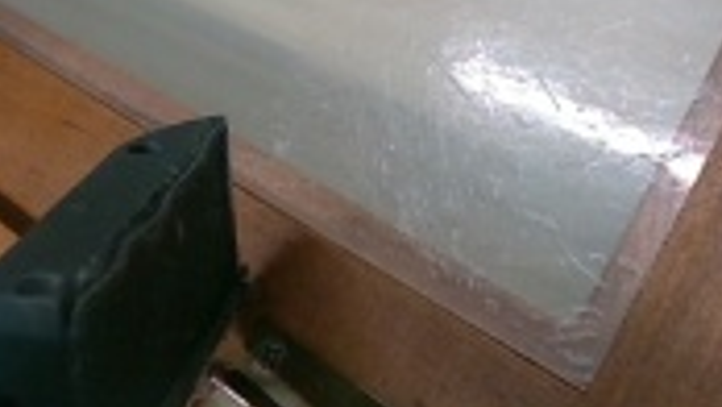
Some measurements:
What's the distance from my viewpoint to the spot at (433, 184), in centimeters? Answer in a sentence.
The spot at (433, 184) appears at a camera distance of 15 centimeters.
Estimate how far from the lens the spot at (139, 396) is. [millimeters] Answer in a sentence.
From the viewpoint of this photo, the spot at (139, 396) is 75 millimeters away.
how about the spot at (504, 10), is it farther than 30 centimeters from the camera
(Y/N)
N
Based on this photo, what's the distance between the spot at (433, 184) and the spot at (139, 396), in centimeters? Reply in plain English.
Straight-line distance, the spot at (433, 184) to the spot at (139, 396): 8 centimeters.
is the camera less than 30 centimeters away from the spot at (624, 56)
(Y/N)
Y
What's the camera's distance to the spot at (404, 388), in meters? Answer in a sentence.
The distance between the lens and the spot at (404, 388) is 0.09 meters.
